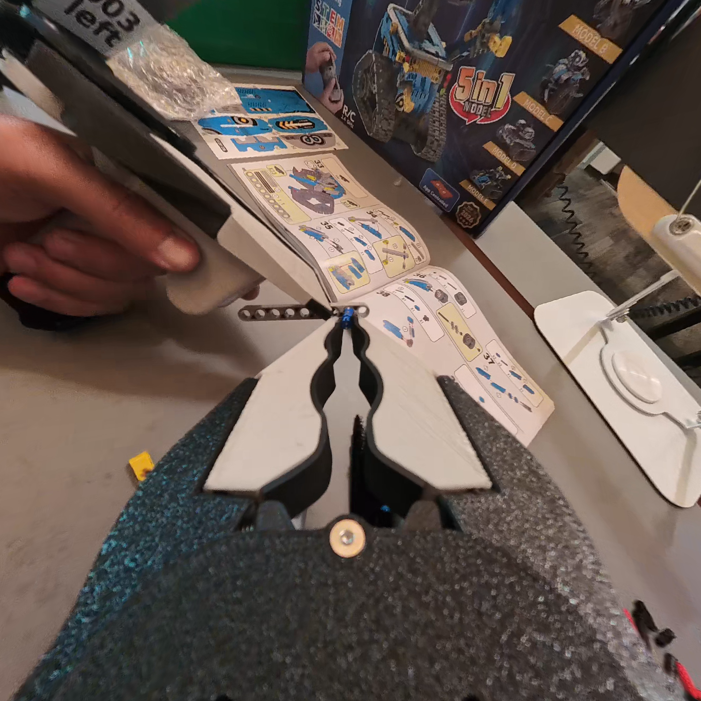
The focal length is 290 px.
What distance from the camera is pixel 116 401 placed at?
0.168 meters

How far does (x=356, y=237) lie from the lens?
27.4 cm

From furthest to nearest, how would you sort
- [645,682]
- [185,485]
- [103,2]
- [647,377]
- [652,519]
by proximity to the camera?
[647,377] > [652,519] > [103,2] > [185,485] > [645,682]

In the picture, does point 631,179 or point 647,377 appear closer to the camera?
point 631,179

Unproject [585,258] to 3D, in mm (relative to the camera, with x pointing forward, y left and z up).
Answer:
(1988, -1588, 623)

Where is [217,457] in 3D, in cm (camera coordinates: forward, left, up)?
(7.0, 3.2, -2.6)

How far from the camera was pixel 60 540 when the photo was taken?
135 millimetres

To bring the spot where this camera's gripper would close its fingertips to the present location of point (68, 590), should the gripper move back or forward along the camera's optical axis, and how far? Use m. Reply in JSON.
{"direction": "back", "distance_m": 0.023}

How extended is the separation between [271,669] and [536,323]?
0.364m

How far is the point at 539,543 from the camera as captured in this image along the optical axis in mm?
54

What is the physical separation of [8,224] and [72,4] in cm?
9.3

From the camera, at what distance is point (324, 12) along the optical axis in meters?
0.331

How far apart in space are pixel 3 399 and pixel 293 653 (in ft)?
0.678

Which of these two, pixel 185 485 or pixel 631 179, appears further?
pixel 631 179

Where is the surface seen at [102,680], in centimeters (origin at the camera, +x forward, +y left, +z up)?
(3.8, 3.2, -4.2)

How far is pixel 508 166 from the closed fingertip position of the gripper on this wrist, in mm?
276

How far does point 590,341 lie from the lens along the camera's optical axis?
340 millimetres

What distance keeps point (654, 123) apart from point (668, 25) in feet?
0.245

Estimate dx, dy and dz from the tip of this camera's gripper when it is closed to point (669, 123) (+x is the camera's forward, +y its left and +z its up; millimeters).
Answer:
(65, -236, 153)

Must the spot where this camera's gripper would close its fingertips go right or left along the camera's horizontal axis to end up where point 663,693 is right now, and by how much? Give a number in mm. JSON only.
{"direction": "right", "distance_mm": 43}

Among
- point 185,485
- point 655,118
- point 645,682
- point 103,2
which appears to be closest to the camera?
point 645,682

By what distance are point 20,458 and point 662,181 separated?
1.449 feet

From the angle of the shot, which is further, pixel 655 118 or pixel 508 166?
pixel 508 166

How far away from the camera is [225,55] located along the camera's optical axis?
36.1 centimetres

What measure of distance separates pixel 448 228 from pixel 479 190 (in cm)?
5.0

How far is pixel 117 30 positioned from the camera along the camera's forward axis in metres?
0.134

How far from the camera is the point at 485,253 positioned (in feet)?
1.190
